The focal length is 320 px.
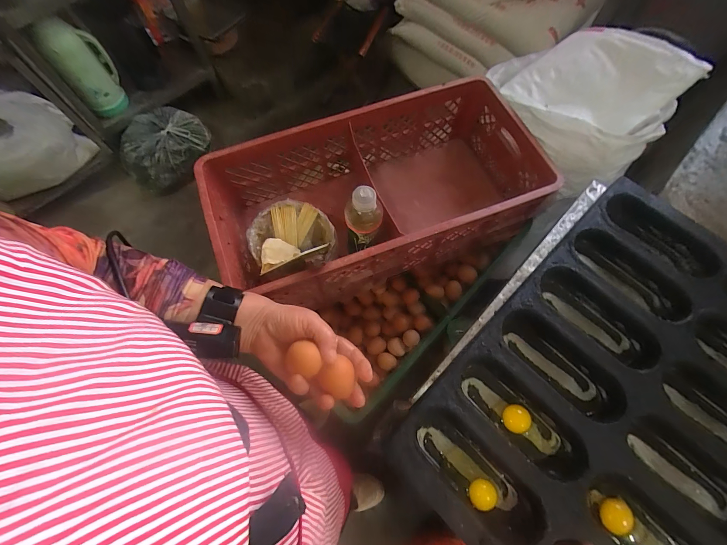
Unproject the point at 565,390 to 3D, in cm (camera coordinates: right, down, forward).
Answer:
(29.2, 17.1, 46.5)

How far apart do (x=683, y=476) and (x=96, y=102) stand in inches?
77.35

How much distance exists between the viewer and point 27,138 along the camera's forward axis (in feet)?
3.60

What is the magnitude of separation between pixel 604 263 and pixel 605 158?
0.25 meters

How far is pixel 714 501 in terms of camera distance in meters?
0.42

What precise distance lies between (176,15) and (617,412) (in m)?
1.86

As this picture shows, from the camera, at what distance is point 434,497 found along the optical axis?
386 millimetres

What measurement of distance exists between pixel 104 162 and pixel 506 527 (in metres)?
1.79

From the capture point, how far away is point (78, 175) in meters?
1.38

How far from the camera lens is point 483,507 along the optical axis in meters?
0.41

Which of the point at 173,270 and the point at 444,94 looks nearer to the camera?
the point at 173,270

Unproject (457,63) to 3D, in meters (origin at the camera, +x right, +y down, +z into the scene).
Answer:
(0.445, -0.988, 1.517)

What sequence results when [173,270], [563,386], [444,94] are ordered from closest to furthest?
[173,270] → [563,386] → [444,94]

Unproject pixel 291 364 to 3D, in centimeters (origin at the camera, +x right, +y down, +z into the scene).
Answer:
(-7.5, 9.6, 33.8)

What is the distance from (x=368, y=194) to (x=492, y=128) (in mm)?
428

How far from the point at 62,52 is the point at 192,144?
0.46 m

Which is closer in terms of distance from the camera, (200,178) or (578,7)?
(200,178)

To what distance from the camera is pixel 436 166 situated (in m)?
0.82

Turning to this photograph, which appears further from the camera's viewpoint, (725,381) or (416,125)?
(416,125)

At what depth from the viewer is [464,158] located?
2.741ft

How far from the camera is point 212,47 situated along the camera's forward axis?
1434 mm

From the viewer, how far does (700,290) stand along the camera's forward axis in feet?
1.58

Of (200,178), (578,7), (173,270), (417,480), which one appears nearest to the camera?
(173,270)
